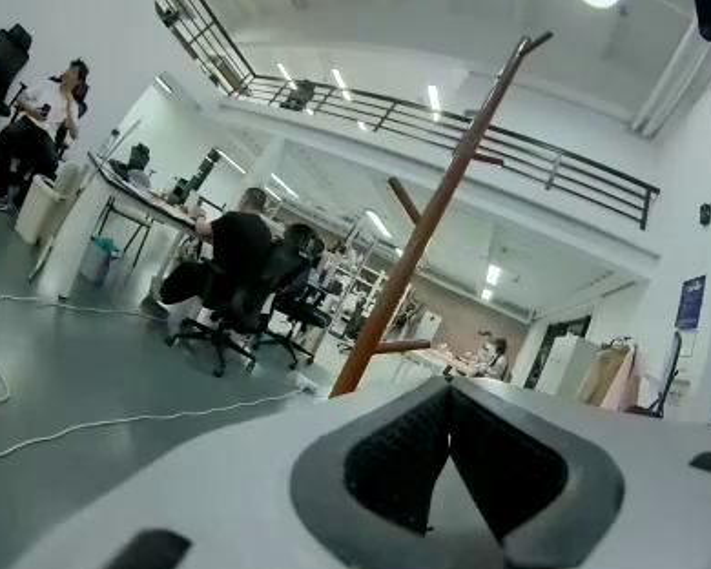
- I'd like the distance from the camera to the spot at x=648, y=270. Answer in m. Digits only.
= 1.91
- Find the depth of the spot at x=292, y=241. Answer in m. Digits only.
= 2.03
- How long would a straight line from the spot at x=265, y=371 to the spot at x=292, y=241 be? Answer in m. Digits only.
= 1.17
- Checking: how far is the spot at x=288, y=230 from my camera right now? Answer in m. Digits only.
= 2.01
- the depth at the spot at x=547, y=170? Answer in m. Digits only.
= 2.73
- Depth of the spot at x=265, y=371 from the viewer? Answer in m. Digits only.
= 2.45
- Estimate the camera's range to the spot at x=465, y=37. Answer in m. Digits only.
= 3.48
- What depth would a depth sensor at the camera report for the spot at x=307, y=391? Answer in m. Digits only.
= 2.46
